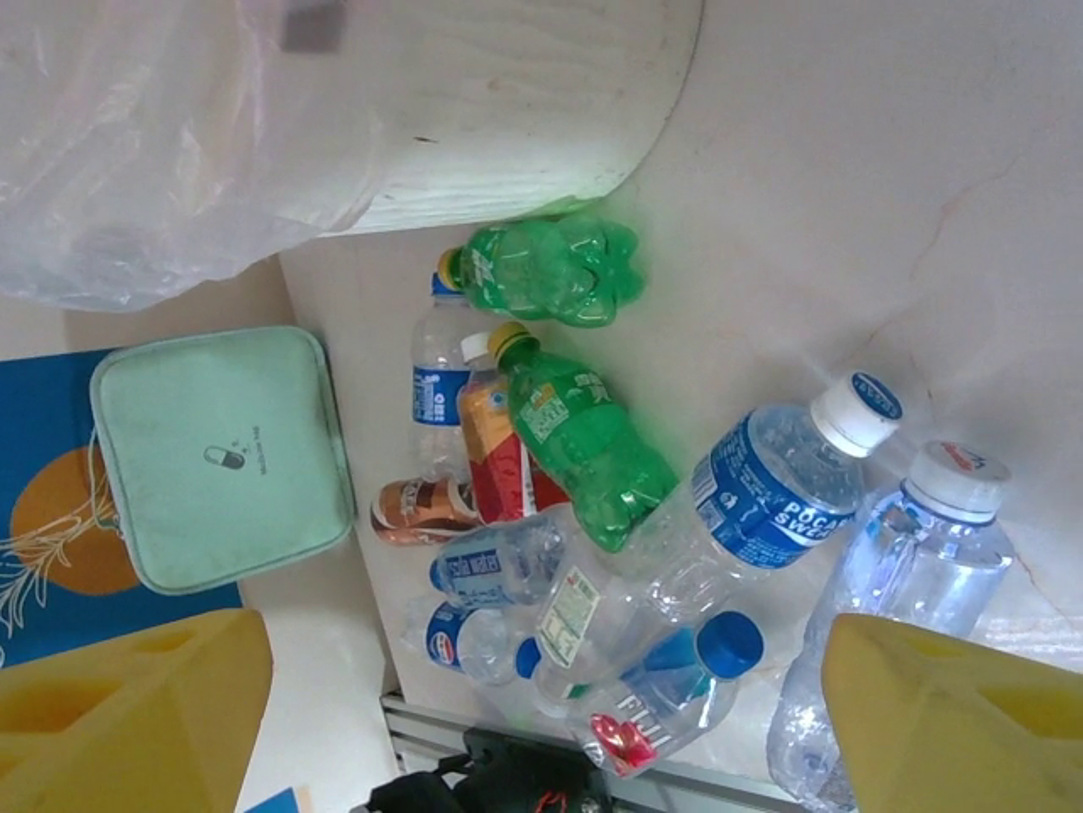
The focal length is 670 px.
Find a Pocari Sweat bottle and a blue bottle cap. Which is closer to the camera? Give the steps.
Pocari Sweat bottle: pixel (780, 483), depth ≈ 27.4 cm
Blue bottle cap: pixel (728, 642), depth ≈ 33.9 cm
Compare the depths: 27.4 < 33.9
Answer: Pocari Sweat bottle
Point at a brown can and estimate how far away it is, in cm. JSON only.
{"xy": [415, 512], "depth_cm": 54.6}
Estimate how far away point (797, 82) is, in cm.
29.9
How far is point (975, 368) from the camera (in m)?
0.265
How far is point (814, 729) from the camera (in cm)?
29.5
